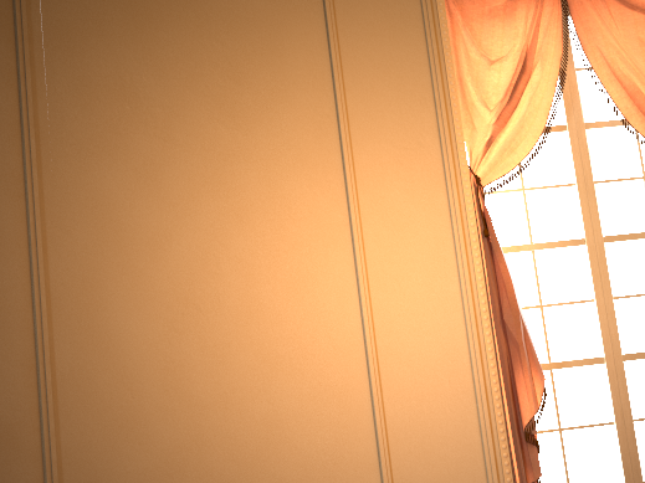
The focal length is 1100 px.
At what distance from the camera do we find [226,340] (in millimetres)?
4722

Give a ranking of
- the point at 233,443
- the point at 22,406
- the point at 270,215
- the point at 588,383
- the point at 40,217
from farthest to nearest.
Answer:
1. the point at 588,383
2. the point at 270,215
3. the point at 233,443
4. the point at 40,217
5. the point at 22,406

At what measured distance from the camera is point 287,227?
198 inches

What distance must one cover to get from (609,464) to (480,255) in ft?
4.05

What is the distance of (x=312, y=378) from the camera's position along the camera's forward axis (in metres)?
4.89

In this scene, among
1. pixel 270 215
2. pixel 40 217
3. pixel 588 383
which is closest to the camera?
pixel 40 217

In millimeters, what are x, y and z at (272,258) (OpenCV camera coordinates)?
(-220, 79, 4951)

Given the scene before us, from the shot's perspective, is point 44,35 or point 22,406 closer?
point 22,406

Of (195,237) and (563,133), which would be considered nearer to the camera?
(195,237)

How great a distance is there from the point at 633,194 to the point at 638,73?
24.4 inches

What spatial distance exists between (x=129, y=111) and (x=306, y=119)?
0.89 m

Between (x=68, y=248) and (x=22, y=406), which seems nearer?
(x=22, y=406)

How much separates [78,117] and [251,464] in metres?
1.59

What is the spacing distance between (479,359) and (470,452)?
17.4 inches

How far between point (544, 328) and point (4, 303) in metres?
2.70

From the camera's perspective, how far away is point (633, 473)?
5328 millimetres

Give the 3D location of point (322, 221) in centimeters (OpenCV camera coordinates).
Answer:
(0, -9, 512)

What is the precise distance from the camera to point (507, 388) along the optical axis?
201 inches

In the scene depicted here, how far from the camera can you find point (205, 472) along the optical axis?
450 cm

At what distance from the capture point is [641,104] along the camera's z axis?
18.1 feet

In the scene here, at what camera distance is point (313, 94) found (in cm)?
528

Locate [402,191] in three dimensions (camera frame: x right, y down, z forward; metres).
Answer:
(0.39, -0.24, 5.32)

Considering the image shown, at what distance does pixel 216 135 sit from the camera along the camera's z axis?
4.97 m
